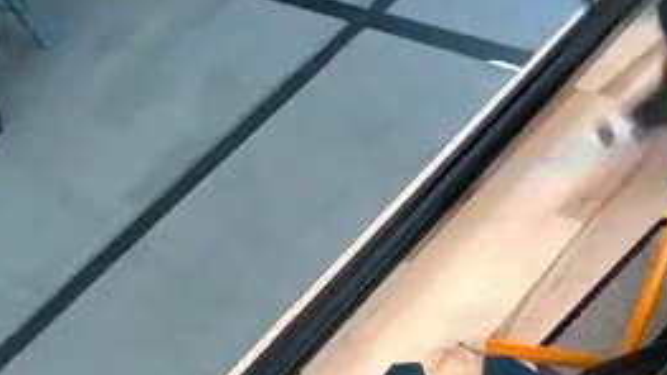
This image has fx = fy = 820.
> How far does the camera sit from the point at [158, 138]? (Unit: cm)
240
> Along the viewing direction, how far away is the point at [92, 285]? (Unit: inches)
80
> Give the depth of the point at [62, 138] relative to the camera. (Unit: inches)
102
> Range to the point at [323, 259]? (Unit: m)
1.82
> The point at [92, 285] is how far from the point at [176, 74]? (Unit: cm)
82
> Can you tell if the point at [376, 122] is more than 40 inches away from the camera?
yes
